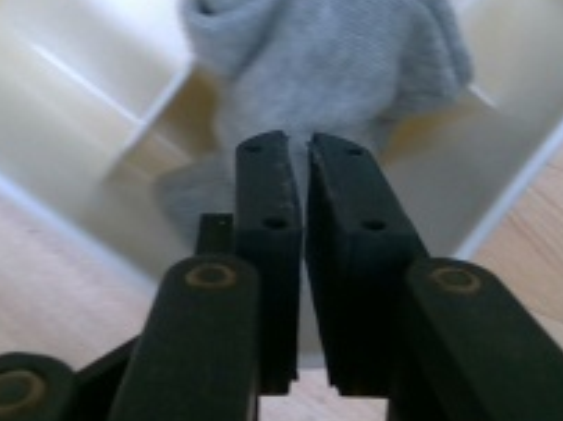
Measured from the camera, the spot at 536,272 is 0.193 m away.
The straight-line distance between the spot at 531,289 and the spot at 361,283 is 0.134 m.
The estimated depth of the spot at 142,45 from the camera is 0.165 m.
